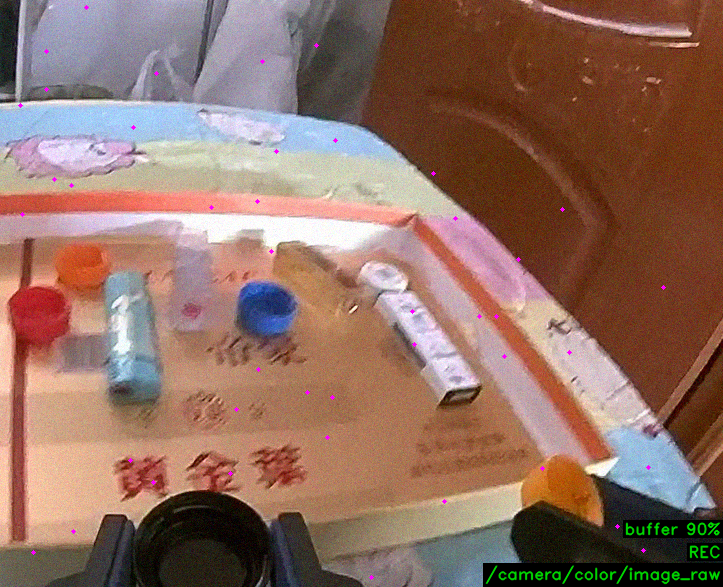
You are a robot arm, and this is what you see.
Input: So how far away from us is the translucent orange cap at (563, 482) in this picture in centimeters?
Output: about 16.0 cm
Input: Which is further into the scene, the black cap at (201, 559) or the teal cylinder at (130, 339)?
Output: the teal cylinder
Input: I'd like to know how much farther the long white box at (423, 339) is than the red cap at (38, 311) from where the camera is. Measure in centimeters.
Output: about 7.7 cm
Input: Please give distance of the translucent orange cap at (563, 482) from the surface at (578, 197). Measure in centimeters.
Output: about 64.5 cm
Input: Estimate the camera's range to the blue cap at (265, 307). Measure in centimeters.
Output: about 29.4 cm
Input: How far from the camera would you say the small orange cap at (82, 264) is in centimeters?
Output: about 28.3 cm
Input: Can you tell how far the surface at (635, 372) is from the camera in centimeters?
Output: about 65.3 cm
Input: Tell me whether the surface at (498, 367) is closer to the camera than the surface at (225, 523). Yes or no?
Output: no
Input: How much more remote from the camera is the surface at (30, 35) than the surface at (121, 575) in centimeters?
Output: about 126.4 cm
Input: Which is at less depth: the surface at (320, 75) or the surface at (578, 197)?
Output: the surface at (578, 197)
